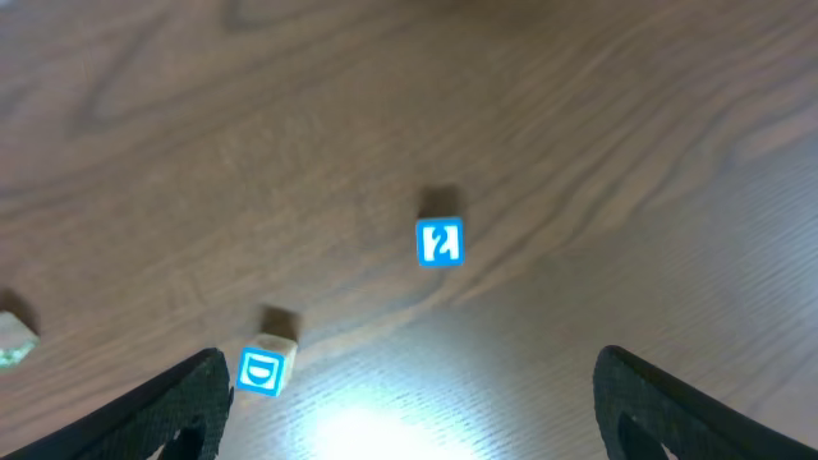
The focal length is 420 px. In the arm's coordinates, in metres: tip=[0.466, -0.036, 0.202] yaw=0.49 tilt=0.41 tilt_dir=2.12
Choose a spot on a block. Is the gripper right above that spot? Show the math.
Block: at (439, 231)
Going straight down, the gripper lands at: (413, 271)
Error right in the image ≈ 0.017 m
Error up in the image ≈ 0.030 m
Image right, in the arm's axes = (cos(yaw), sin(yaw)) = (cos(0.49), sin(0.49)) = (0.882, 0.471)
Image up, in the arm's axes = (-sin(yaw), cos(yaw)) = (-0.471, 0.882)
Move = error right × image right + error up × image up = 0.017 × (0.882, 0.471) + 0.030 × (-0.471, 0.882) = (0.001, 0.034) m
Goal = tip + move = (0.466, -0.036) + (0.001, 0.034) = (0.467, -0.002) m
Length of the move = √(0.001² + 0.034²) = 0.034 m
Lined up (within 0.02 m)? 0.034 ≥ 0.02, so no
